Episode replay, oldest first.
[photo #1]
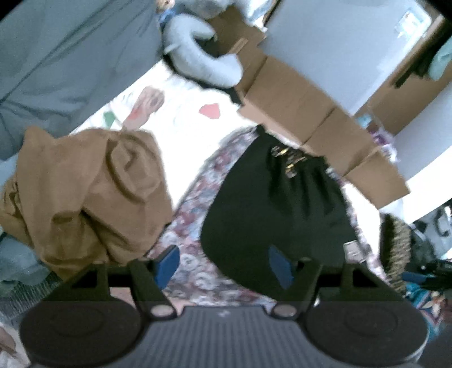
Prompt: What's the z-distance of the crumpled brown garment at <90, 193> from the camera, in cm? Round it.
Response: about 26 centimeters

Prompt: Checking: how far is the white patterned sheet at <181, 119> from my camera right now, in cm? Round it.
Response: about 52 centimeters

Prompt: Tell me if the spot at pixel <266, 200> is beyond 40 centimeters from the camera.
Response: yes

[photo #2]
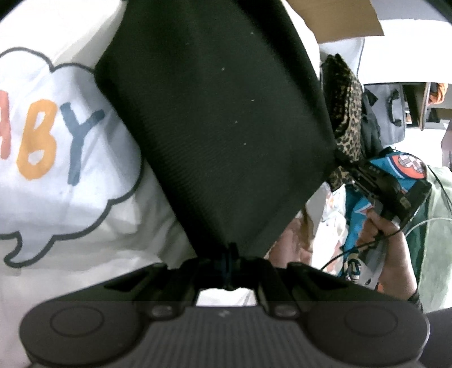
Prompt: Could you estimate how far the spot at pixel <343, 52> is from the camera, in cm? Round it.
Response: about 43 centimeters

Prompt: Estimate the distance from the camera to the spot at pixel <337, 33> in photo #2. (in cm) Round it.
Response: about 32 centimeters

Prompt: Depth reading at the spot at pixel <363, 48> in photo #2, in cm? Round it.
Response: about 39 centimeters

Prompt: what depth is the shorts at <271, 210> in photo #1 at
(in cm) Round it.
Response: about 51 centimeters

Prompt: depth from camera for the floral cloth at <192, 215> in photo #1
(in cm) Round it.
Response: about 44 centimeters

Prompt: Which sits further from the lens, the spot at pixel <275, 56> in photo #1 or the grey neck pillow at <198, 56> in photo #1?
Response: the spot at pixel <275, 56> in photo #1

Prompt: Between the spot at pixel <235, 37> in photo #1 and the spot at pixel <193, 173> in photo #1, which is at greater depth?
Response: the spot at pixel <235, 37> in photo #1

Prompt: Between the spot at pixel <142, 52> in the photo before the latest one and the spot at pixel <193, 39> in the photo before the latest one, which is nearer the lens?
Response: the spot at pixel <142, 52> in the photo before the latest one

